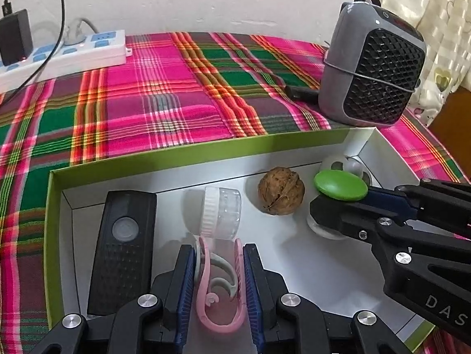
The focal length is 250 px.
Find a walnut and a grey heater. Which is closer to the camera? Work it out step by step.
Walnut: at (280, 187), depth ≈ 14.1 cm
Grey heater: at (375, 56), depth ≈ 17.2 cm
Depths: 14.1 < 17.2
Answer: walnut
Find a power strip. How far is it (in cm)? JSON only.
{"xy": [100, 50], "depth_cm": 23.9}
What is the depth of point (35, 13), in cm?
27.2
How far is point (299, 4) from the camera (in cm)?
42.1
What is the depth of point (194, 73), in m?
0.265
